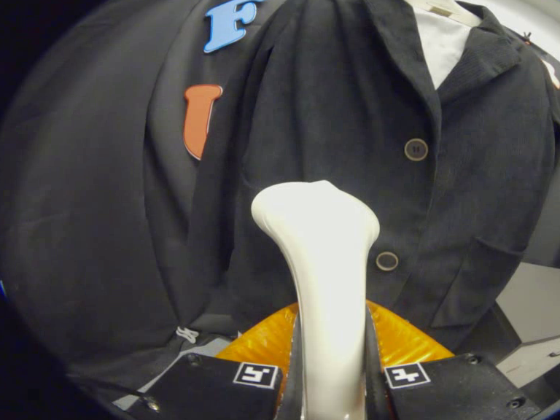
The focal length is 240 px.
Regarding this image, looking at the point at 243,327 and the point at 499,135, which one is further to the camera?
the point at 243,327

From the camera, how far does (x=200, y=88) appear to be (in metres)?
0.674

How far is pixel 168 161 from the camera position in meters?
0.762

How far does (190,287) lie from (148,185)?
0.576 m

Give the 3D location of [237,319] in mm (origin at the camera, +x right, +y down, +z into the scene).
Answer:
(-69, 175, 305)

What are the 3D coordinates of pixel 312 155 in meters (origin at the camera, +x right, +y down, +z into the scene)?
(0.028, -0.058, 0.215)

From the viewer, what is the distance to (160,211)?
853 mm

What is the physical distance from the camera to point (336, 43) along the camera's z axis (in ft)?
0.588

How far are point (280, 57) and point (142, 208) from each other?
0.815 meters

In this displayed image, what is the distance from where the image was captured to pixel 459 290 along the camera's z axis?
0.207 meters

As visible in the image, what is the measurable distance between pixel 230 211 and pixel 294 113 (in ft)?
0.473

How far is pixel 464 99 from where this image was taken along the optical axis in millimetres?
156

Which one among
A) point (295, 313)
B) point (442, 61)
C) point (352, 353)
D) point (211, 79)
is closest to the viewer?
point (352, 353)

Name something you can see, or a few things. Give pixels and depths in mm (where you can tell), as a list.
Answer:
- dark jacket [331,106]: 199 mm
- garment steamer [318,251]: 126 mm
- white shirt [444,44]
- white cabinet [550,324]
- pale hanger [440,2]

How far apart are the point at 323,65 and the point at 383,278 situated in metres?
0.255

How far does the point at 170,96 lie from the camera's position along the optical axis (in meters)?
0.690

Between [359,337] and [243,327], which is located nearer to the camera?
[359,337]

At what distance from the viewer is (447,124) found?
0.567 ft
